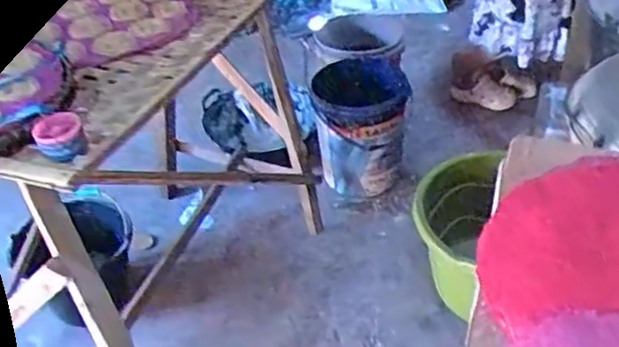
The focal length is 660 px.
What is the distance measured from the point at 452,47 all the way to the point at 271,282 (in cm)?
140.0

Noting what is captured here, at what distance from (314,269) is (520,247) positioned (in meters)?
1.428

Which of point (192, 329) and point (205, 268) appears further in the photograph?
point (205, 268)

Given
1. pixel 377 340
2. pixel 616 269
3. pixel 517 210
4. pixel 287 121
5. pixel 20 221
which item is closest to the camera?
pixel 616 269

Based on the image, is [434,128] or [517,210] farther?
[434,128]

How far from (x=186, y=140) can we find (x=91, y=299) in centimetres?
108.7

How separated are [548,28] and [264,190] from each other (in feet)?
3.910

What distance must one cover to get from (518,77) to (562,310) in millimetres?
2193

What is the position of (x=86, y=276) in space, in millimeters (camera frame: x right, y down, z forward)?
(-419, 193, 1246)

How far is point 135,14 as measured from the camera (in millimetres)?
1395

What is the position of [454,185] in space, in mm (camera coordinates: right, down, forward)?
(418, 34, 1910)

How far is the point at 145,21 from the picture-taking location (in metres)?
1.360

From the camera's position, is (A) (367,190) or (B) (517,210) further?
(A) (367,190)

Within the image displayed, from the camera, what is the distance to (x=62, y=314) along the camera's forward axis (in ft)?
4.258

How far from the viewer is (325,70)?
258.0 cm

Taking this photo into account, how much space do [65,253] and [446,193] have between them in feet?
3.634

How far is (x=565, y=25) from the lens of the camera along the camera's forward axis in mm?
2353

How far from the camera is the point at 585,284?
645 mm

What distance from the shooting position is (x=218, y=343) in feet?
6.038

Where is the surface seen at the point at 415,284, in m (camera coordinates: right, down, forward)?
(0.316, 0.329, 1.967)

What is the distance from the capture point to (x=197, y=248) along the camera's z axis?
7.083 ft

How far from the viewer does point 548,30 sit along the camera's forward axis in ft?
7.945

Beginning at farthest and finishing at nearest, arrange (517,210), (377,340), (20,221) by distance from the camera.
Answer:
(20,221) → (377,340) → (517,210)
